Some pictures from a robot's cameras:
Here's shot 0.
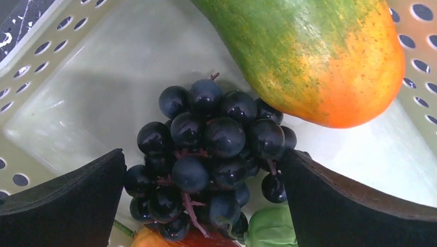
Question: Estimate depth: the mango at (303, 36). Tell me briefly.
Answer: 10.1 centimeters.

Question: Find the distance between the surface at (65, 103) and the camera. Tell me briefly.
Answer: Roughly 15.2 centimeters from the viewpoint.

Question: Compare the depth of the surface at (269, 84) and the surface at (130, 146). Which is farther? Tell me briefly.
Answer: Farther: the surface at (130, 146)

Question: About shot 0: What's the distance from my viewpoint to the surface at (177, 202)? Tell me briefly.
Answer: I'd say 13.4 centimeters.

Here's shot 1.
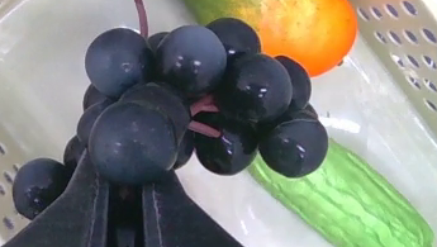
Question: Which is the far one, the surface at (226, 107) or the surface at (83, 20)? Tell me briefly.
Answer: The surface at (83, 20) lies farther out.

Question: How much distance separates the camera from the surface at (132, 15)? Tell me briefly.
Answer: Looks like 29.6 centimeters.

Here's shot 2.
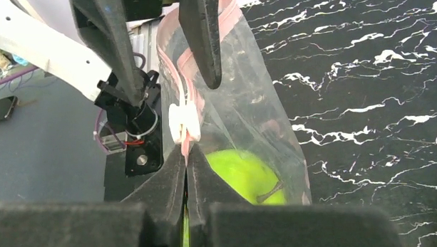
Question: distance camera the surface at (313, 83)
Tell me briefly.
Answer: Around 53.7 centimeters.

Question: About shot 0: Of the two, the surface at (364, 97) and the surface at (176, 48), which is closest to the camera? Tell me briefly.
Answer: Closer: the surface at (364, 97)

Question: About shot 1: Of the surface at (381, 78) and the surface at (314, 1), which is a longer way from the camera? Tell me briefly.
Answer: The surface at (381, 78) is the more distant one.

